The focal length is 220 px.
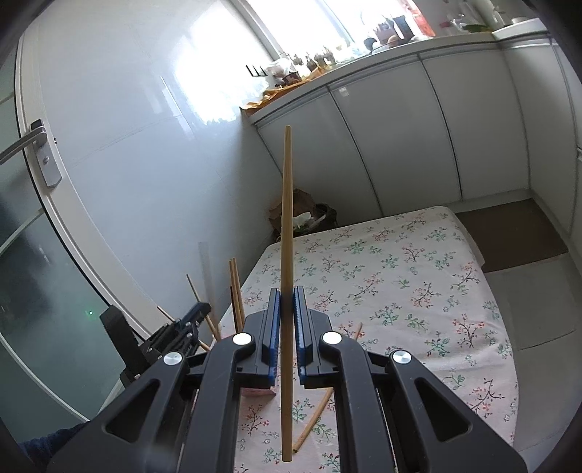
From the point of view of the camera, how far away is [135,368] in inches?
6.69

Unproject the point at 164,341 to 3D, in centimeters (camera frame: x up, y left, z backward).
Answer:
(-13.9, 17.0, -25.6)

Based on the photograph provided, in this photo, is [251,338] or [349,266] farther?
[349,266]

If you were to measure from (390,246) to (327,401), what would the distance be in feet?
1.126

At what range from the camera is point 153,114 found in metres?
0.554

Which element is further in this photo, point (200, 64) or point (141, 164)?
point (200, 64)

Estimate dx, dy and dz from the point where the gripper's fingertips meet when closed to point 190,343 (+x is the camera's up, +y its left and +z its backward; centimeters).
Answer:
(-8.4, 11.5, -9.9)

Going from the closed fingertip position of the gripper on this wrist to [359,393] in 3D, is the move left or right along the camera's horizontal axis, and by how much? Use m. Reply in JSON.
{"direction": "right", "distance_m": 0.018}

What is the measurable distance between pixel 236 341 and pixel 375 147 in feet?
3.000

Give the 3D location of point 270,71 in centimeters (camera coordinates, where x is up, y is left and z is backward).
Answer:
(110.7, 10.7, -115.2)

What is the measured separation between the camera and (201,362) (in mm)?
69

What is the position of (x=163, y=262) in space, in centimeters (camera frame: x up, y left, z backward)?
(-5.8, 34.5, -55.9)

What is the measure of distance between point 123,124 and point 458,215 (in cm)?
133.9

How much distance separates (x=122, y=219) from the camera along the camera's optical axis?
0.472 meters

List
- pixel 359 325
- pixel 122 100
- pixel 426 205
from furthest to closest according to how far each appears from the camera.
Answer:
pixel 426 205
pixel 122 100
pixel 359 325

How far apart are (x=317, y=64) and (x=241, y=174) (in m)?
0.965

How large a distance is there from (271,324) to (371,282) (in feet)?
1.230

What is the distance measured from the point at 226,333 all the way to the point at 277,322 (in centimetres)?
45.7

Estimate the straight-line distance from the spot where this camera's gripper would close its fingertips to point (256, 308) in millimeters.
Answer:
420

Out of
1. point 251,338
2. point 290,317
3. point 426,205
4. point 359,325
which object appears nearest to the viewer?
point 251,338

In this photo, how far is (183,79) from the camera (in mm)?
650

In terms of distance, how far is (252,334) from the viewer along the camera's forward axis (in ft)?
0.274

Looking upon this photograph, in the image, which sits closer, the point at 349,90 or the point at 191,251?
the point at 191,251

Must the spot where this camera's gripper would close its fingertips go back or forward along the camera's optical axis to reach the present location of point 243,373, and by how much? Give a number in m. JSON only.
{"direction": "back", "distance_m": 0.066}

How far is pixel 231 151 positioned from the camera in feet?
2.721

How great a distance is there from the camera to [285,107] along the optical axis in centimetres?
84.3

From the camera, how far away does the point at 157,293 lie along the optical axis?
528mm
